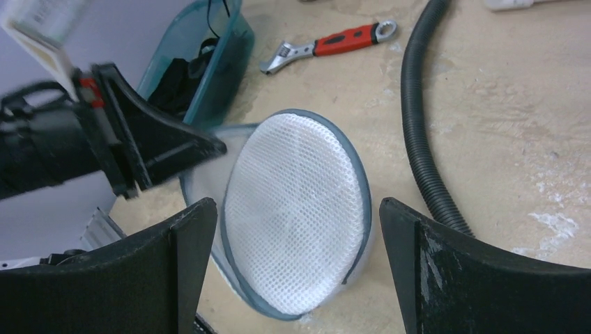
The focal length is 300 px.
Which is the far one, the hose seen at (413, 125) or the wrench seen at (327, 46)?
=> the wrench
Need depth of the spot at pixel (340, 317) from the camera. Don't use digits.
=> thirty-three centimetres
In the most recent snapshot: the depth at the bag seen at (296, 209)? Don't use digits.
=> twenty-four centimetres
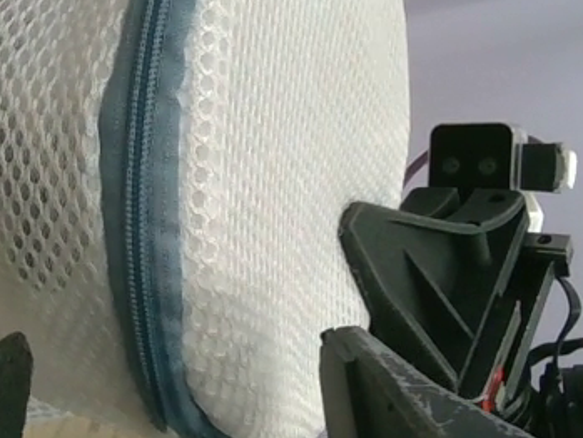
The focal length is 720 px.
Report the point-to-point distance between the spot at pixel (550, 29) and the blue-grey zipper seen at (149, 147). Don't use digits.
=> sixty-nine centimetres
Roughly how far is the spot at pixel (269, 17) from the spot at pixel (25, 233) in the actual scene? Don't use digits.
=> seven centimetres
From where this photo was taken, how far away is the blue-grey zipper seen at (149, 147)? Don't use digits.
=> thirteen centimetres
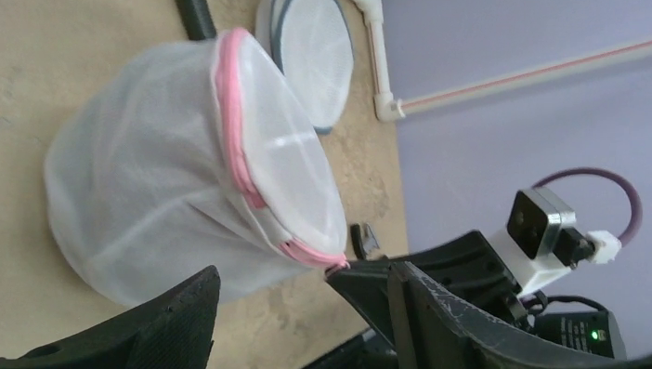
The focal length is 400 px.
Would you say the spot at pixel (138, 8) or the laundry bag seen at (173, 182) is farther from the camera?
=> the spot at pixel (138, 8)
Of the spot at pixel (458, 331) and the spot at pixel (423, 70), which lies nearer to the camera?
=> the spot at pixel (458, 331)
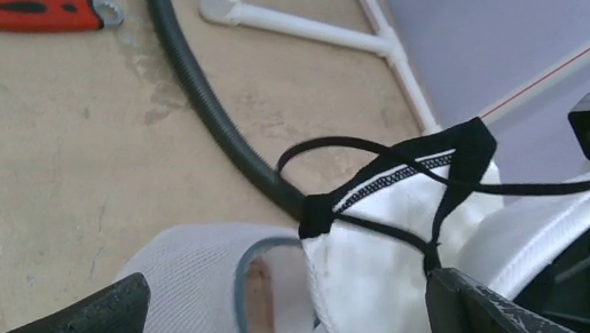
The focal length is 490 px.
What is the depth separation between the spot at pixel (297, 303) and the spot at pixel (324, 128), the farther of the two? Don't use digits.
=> twenty-five centimetres
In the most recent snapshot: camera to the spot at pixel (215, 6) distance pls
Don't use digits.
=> fifty-eight centimetres
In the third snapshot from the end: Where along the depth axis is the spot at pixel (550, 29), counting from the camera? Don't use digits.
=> seventy-three centimetres
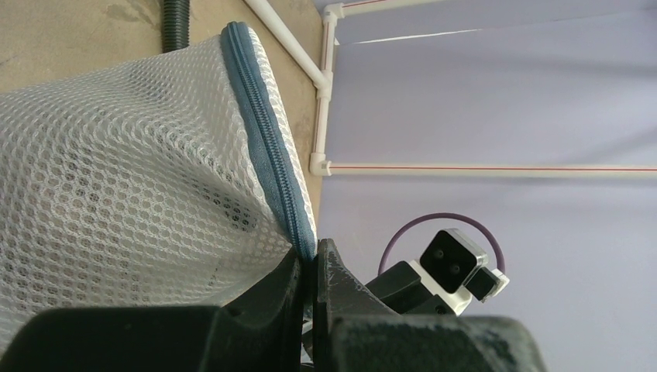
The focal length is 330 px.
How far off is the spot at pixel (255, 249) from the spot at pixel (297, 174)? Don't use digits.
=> four centimetres
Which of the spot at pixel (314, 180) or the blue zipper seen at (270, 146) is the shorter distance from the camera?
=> the blue zipper seen at (270, 146)
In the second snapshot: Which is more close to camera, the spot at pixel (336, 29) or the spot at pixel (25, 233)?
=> the spot at pixel (25, 233)
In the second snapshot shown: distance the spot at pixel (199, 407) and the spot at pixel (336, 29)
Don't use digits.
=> eleven centimetres
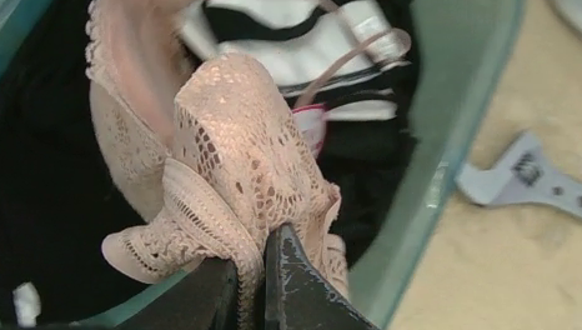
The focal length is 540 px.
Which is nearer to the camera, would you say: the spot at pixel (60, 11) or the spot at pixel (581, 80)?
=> the spot at pixel (60, 11)
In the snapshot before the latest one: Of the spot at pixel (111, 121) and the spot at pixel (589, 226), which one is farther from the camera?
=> the spot at pixel (589, 226)
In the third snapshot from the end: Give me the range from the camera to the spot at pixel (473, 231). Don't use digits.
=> twenty-two centimetres
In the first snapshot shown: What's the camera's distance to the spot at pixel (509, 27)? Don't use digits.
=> thirty-four centimetres
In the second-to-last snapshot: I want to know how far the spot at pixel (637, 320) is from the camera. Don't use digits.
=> sixty-one centimetres
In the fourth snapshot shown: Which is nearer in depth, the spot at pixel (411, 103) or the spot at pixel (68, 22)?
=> the spot at pixel (68, 22)
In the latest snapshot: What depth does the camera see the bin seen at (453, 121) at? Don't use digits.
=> twenty-eight centimetres
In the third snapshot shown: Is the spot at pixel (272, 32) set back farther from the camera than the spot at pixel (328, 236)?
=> yes
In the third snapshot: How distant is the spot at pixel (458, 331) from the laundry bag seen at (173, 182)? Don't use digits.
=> seventeen centimetres
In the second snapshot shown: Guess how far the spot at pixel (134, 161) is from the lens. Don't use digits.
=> thirteen centimetres
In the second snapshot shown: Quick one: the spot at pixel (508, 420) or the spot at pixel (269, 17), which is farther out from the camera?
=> the spot at pixel (508, 420)
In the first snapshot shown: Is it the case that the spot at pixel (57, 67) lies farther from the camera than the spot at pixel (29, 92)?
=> no
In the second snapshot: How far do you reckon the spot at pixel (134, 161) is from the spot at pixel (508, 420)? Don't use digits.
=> twenty-four centimetres
